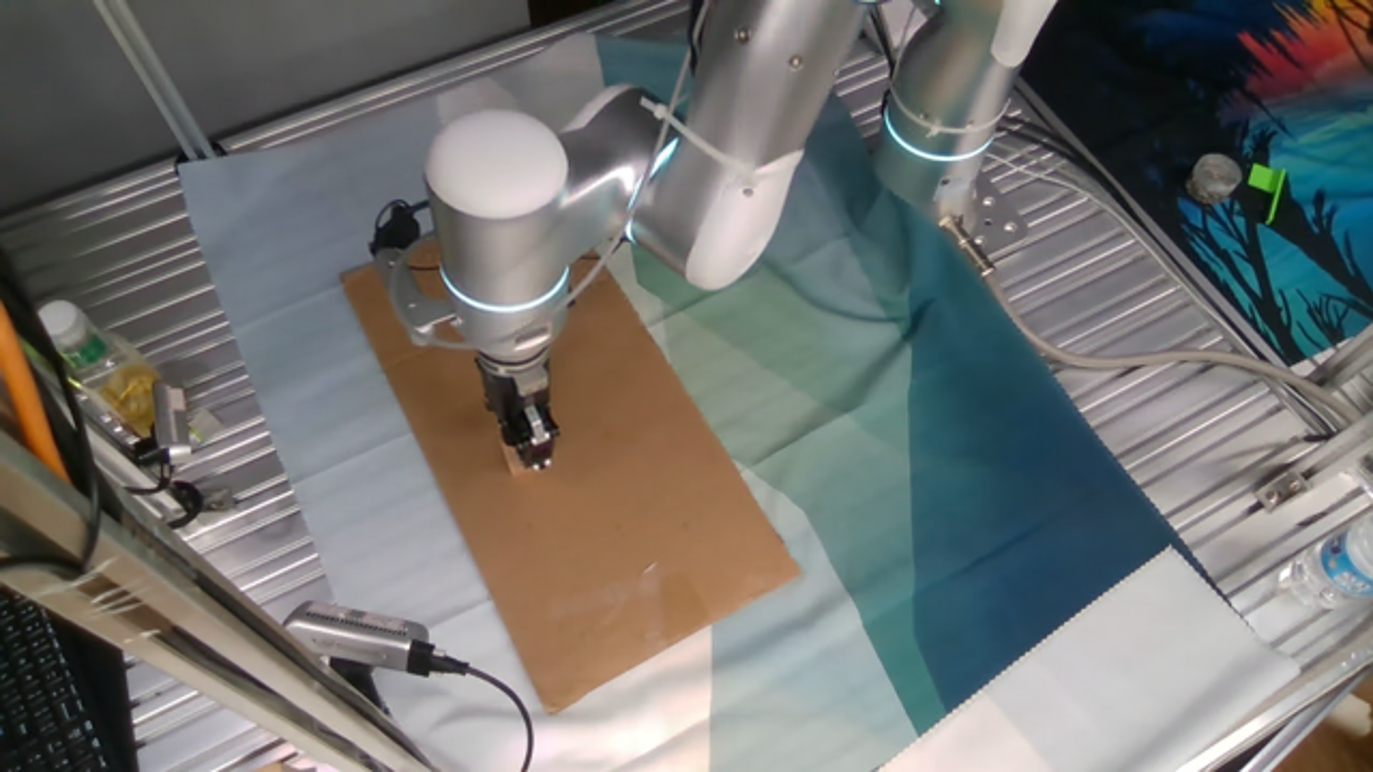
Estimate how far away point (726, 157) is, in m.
0.684
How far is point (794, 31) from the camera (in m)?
0.626
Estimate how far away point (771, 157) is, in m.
0.683
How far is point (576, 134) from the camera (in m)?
0.697
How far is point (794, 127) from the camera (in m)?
0.674
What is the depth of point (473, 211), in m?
0.659
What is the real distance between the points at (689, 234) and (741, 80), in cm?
11.7
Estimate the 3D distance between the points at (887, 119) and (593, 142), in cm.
51.4
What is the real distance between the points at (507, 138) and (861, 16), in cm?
24.2
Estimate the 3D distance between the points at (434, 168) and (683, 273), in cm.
19.9
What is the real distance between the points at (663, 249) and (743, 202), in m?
0.075
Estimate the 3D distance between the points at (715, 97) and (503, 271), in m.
0.194
